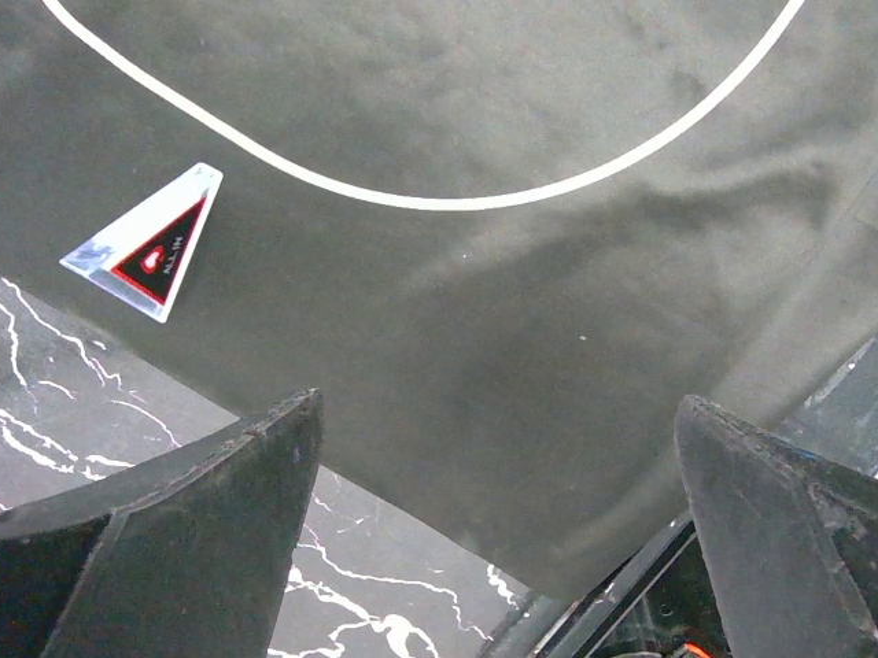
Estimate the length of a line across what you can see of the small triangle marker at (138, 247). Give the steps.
Actual size ≈ 5.3 cm
Endpoints: (111, 294), (180, 175)
Apparent size = √((180 - 111)² + (294 - 175)²) = 138 px
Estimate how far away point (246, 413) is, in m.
0.27
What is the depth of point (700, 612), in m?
0.29
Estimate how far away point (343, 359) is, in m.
0.26
